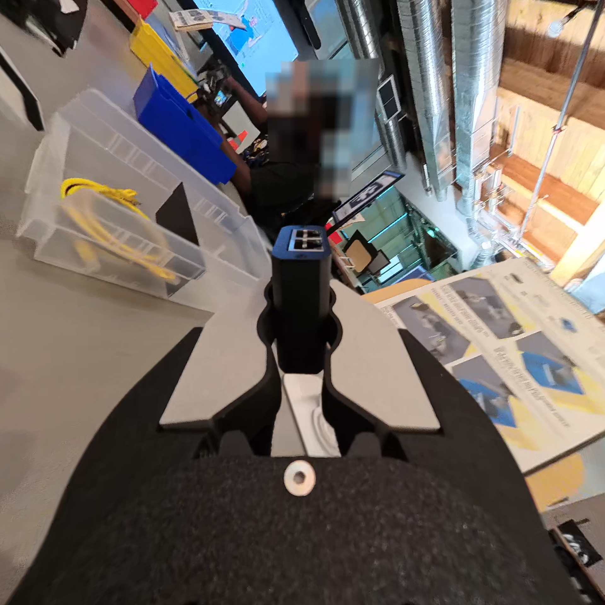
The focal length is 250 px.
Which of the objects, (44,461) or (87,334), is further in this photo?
(87,334)

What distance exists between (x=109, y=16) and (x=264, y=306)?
1766 mm

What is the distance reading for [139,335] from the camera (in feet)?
0.914

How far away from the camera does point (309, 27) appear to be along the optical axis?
2860 mm

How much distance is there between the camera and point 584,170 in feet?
9.705

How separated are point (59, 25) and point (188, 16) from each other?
1.606 meters

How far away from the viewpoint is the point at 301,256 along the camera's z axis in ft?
0.295

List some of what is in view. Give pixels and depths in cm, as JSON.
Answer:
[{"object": "switch", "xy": [299, 294], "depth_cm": 9.4}]

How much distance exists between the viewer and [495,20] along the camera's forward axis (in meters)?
2.230

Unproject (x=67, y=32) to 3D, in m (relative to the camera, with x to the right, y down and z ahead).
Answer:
(-0.577, -0.662, 0.624)

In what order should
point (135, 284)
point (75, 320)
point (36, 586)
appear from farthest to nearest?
point (135, 284), point (75, 320), point (36, 586)

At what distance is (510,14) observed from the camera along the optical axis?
8.601 feet

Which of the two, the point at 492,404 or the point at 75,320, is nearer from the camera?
the point at 75,320

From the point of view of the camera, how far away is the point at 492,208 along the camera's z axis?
4295 mm

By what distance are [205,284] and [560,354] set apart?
0.537m

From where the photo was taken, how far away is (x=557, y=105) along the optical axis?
8.213ft

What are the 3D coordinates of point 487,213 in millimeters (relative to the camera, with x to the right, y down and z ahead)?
(3349, -1610, 4591)

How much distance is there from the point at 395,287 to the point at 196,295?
1.123ft
